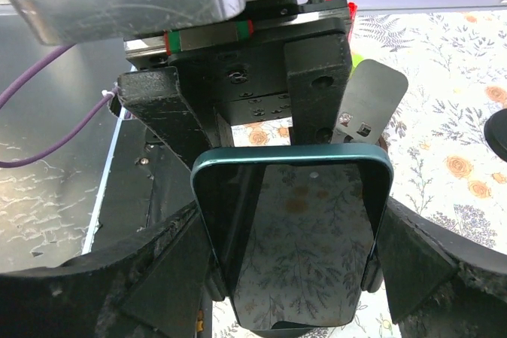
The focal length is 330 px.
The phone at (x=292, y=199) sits 3.1 centimeters from the gripper's fingertips.
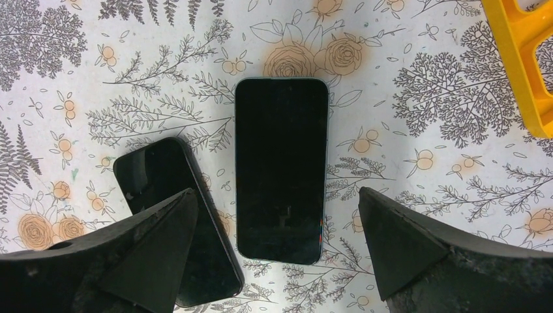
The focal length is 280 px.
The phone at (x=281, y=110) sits 8.1 centimeters from the gripper's fingertips.
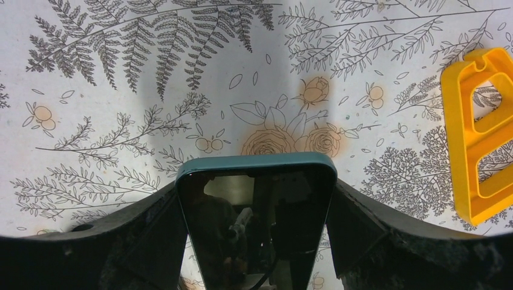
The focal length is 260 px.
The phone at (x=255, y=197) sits 3.3 centimeters from the gripper's fingertips.
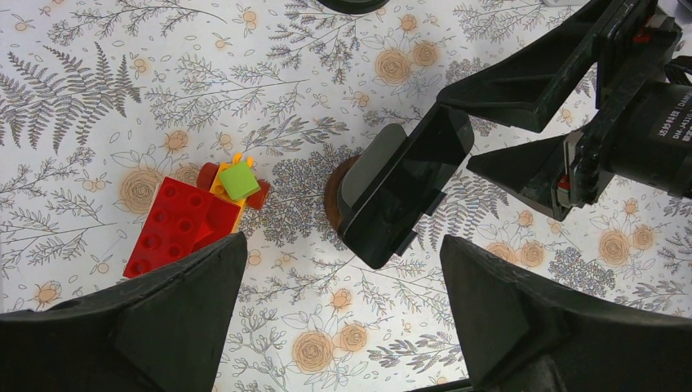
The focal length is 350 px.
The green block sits 16.4 centimeters from the gripper's fingertips.
